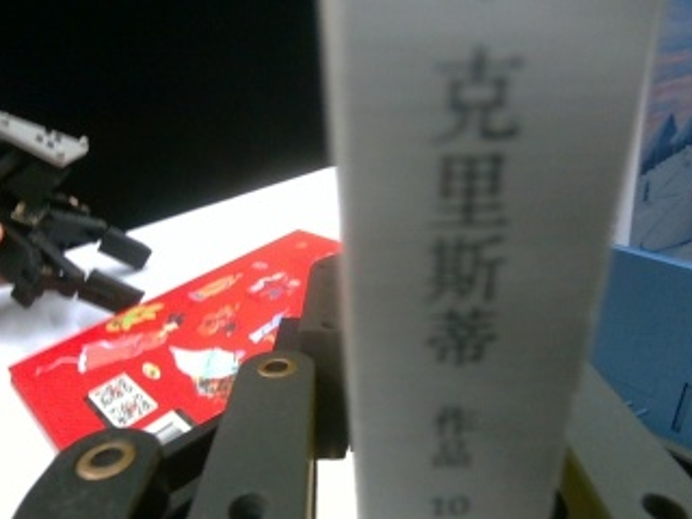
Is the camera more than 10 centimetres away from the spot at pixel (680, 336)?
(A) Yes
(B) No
(A) Yes
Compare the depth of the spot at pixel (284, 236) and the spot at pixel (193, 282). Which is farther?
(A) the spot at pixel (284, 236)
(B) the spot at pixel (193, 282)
(A) the spot at pixel (284, 236)
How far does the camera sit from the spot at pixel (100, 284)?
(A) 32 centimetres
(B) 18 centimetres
(A) 32 centimetres
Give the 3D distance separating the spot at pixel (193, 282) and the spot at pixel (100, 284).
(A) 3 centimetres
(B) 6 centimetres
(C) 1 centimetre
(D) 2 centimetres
(B) 6 centimetres
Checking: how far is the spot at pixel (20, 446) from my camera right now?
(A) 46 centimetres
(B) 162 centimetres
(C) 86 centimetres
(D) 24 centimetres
(D) 24 centimetres
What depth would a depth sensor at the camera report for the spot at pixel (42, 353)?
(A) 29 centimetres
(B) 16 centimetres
(A) 29 centimetres
